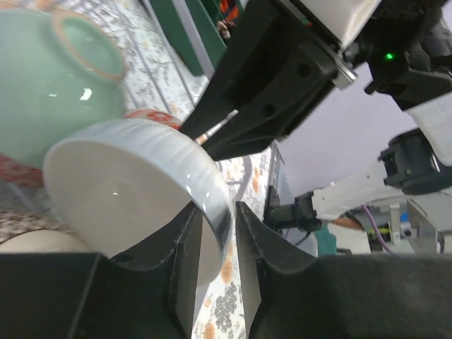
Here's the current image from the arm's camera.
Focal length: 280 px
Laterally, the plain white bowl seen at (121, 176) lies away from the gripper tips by 2.2 inches left.
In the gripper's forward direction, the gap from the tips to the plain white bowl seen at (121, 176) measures 0.8 inches.
